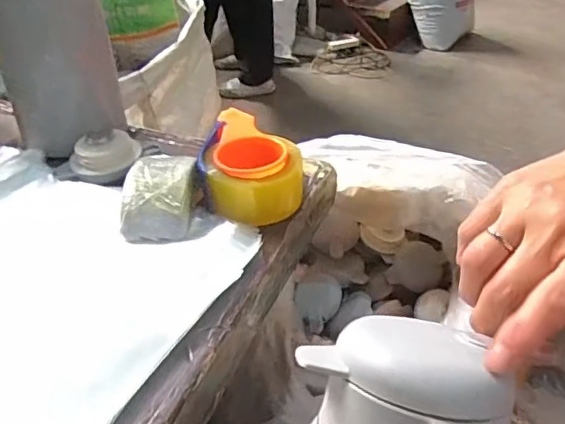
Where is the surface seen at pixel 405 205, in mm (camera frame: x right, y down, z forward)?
(170, -10, 750)

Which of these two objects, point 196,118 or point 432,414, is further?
point 196,118

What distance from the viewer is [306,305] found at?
880mm

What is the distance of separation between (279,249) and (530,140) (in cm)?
185.9

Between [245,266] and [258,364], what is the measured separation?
0.730ft

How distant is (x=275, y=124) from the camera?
2.65 metres

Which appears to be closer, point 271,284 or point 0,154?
point 271,284

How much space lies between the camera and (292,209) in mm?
585

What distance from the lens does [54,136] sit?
2.368 feet

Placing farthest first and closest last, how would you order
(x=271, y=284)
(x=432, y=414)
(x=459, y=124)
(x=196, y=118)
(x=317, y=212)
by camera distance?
(x=459, y=124) > (x=196, y=118) > (x=317, y=212) > (x=271, y=284) > (x=432, y=414)

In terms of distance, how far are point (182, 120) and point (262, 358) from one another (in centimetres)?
50.7

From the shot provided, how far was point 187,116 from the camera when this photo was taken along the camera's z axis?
104.3 cm

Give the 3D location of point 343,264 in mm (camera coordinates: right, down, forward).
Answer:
(103, 89, 921)

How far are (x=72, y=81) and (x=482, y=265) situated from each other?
23.28 inches

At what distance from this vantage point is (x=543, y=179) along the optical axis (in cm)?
28.9

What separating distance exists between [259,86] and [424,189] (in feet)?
6.58

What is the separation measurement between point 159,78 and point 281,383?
0.57 metres

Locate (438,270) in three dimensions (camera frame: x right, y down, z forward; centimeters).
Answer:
(26.3, 9.9, 92.3)

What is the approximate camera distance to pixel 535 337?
0.24 meters

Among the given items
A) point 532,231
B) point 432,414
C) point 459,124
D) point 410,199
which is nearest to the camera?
point 432,414

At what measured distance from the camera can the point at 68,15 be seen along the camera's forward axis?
666mm

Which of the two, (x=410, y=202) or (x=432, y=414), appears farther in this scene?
(x=410, y=202)

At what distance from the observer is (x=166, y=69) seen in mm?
983
